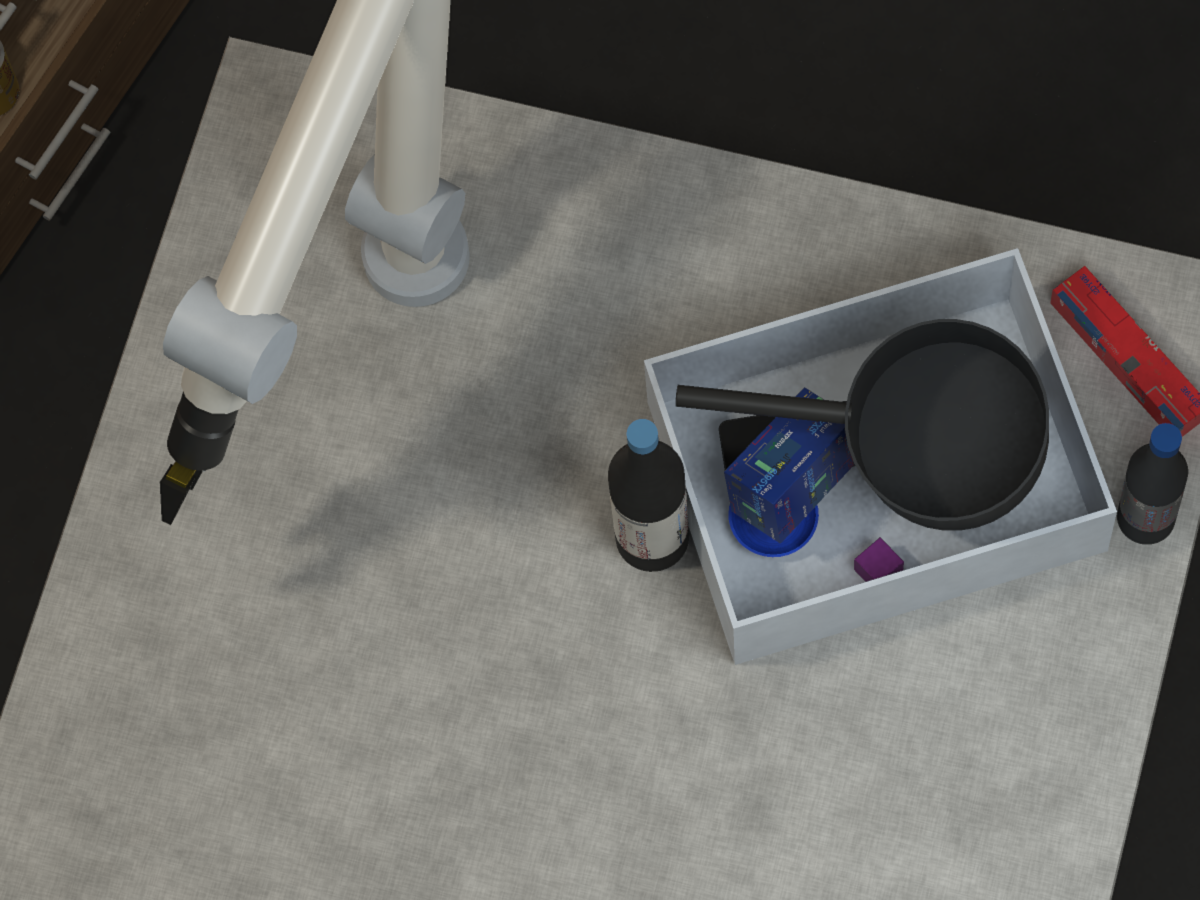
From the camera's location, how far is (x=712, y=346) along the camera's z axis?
4018 mm

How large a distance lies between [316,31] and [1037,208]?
96.7 centimetres

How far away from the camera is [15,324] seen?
5041 millimetres

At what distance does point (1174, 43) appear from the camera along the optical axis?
5.107 m

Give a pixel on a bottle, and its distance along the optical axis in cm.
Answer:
[1153,487], 390.6 cm

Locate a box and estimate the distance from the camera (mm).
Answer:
[787, 472], 3944 mm

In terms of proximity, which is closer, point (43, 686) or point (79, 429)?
point (43, 686)

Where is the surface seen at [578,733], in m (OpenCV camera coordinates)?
(-0.022, 0.287, 4.004)

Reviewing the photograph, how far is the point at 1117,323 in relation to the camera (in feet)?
13.428

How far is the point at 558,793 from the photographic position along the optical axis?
13.068 feet

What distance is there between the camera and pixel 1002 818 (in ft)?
12.971

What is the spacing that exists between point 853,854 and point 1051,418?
1.669 ft

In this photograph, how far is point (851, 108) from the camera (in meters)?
5.095

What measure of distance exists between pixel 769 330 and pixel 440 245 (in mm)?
353

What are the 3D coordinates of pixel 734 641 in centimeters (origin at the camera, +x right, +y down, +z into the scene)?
(13.4, 19.1, 394.9)

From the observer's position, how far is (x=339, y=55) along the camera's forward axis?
362.5 cm

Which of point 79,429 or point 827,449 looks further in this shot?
point 79,429

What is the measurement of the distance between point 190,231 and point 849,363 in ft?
2.352
